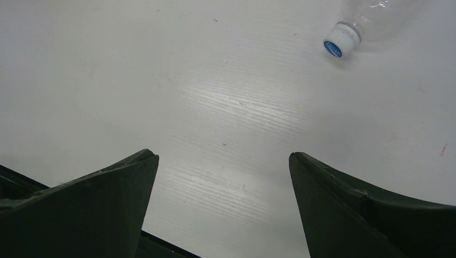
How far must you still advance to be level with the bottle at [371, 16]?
0.195 m.
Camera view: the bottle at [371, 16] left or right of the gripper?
Right.
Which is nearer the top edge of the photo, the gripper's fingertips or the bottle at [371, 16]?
The bottle at [371, 16].
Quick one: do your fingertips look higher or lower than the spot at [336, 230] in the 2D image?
Higher.
